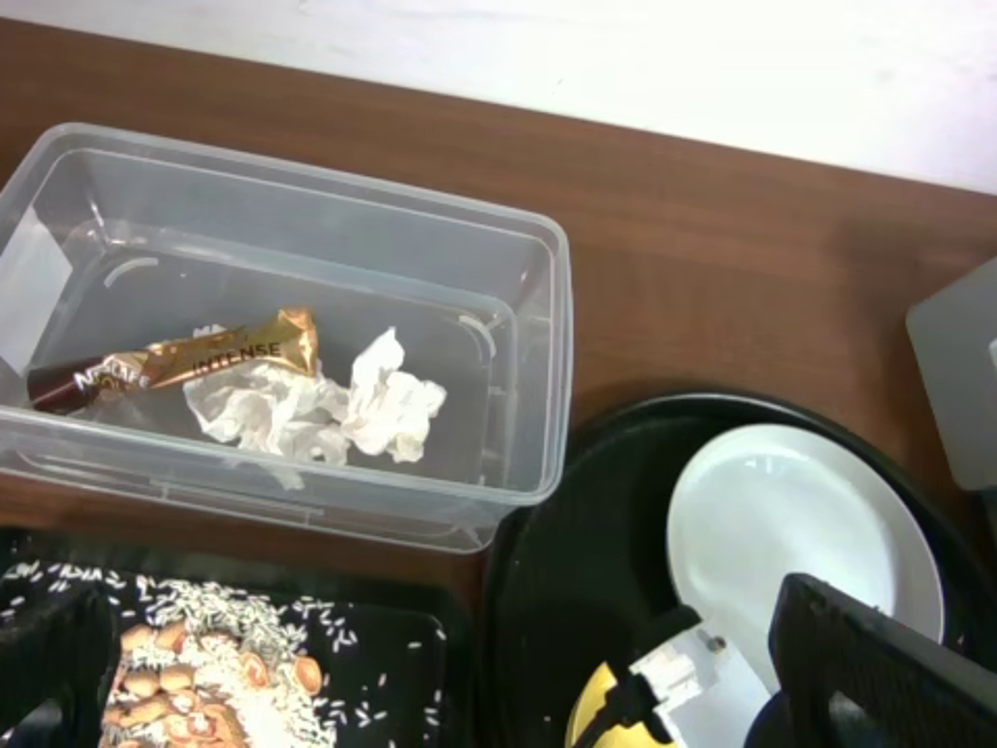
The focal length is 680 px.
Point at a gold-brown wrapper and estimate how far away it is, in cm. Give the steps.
Pixel: (173, 362)
Edge pixels: (27, 383), (316, 339)
Apparent size = sqrt((316 - 27)^2 + (383 - 339)^2) = 292 px
Real size ≈ 16.5 cm
Depth = focal length * real size / apparent size = 680 * 16.5 / 292 = 38.4 cm
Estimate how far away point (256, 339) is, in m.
0.404
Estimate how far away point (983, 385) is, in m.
0.496
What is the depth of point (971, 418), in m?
0.503
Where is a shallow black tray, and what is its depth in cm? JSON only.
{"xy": [580, 589], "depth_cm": 42.0}
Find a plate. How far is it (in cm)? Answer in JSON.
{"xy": [784, 508], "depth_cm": 46.5}
